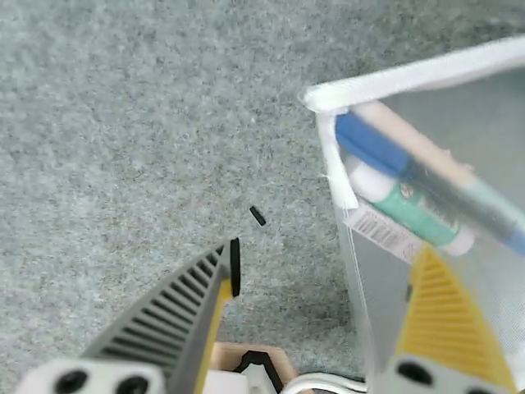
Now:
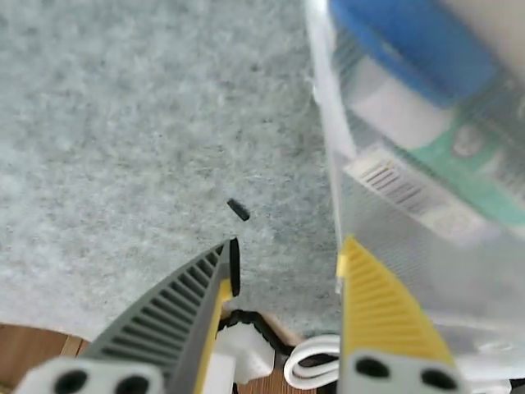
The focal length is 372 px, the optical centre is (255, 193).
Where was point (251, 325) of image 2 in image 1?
[261, 366]
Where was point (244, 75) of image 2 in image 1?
[267, 104]
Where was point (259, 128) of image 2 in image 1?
[275, 142]
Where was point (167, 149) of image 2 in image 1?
[211, 163]
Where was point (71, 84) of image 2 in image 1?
[157, 116]
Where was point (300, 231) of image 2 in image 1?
[304, 235]
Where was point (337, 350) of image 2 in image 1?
[343, 389]
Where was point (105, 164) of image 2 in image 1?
[163, 181]
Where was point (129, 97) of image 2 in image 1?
[193, 124]
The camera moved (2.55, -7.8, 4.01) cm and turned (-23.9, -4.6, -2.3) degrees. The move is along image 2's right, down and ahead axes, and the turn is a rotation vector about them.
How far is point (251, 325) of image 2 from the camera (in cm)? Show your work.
In image 1: (261, 366)
Lens distortion: small
With the camera's turn undone = (261, 366) rotated by (23.9, 4.6, 2.3) degrees = (286, 201)
Disparity in y = 201 - 325 = -124 px
Pixels from centre = 201 - 193 = 8 px
Depth = (focal length * move down - pixels from centre * move ahead) / disparity = (372 * (-7.8) - 8 * 4.01) / (-124) = (-2901.6 - 32.08) / (-124) = -2933.68 / (-124) = 23.7 cm
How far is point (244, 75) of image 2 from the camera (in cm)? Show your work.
In image 1: (267, 104)
Lens distortion: small
With the camera's turn undone = (267, 104) rotated by (23.9, 4.6, 2.3) degrees = (312, -91)
Disparity in y = -91 - 75 = -166 px
Pixels from centre = -91 - 193 = -284 px
Depth = (focal length * move down - pixels from centre * move ahead) / disparity = (372 * (-7.8) - (-284) * 4.01) / (-166) = (-2901.6 - (-1138.84)) / (-166) = -1762.76 / (-166) = 10.6 cm
